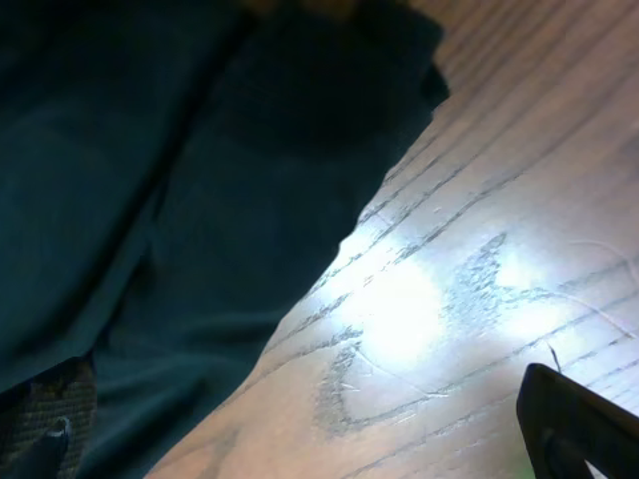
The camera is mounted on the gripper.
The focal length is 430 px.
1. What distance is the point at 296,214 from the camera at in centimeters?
16.5 cm
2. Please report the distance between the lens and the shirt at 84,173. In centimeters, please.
16.5 cm
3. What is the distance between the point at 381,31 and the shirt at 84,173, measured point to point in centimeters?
12.2 cm
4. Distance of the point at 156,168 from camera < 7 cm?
no
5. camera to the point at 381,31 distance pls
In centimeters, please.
14.0 cm
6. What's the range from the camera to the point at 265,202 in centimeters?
16.3 cm
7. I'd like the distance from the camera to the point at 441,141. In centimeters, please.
15.4 cm
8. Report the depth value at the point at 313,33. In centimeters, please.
14.0 cm
